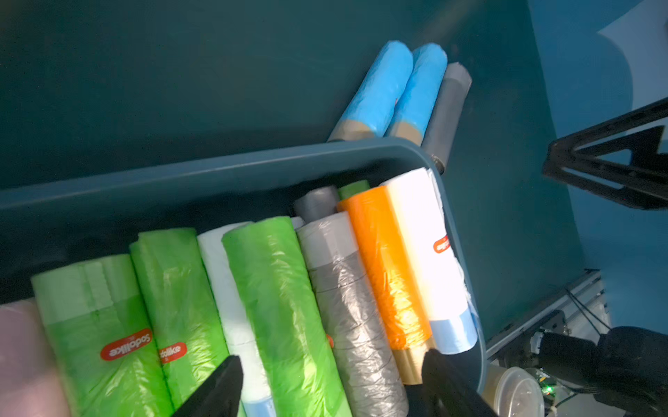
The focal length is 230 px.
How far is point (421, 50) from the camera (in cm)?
29.6
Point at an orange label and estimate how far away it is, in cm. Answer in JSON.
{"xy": [124, 346], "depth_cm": 13.3}
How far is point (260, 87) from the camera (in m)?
0.230
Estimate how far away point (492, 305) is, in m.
0.356
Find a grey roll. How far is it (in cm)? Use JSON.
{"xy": [374, 388], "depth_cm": 15.7}
